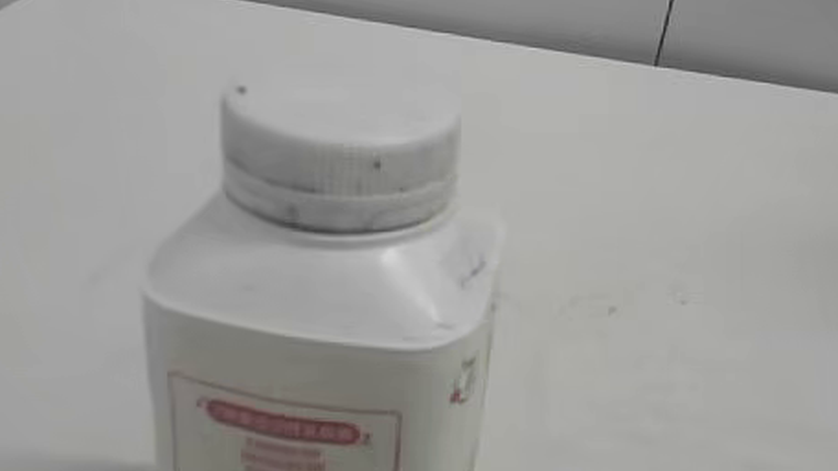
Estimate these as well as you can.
Query: If your backpack had only a little room left, which would be easier to squeeze in: the bottle located at <318, 306> or the white cap located at <333, 155>?
Result: The white cap.
Query: If objects were handed over in order from the top of the image to the bottom, which of the white cap located at <333, 155> or the bottle located at <318, 306> would be handed over last?
Result: The bottle.
